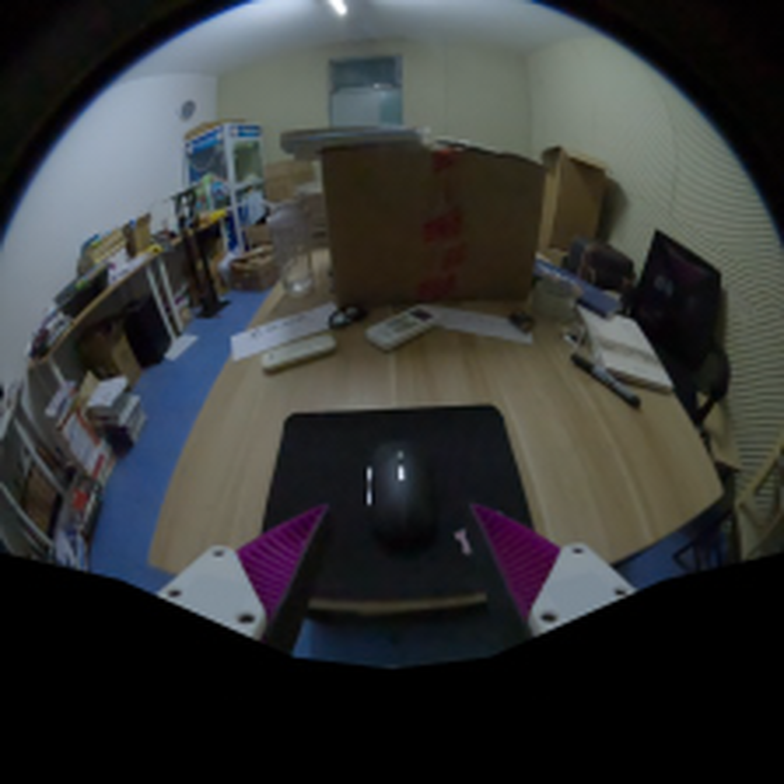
Prompt: Which of the dark computer mouse or the large cardboard box @ 407,225 would a compact lightbox more easily hold for photographing?
Response: the dark computer mouse

Prompt: Two boxes are each made to snugly fit one item, the dark computer mouse or the large cardboard box @ 407,225. Which box is made for the dark computer mouse, the smaller box or the bigger box?
Response: the smaller box

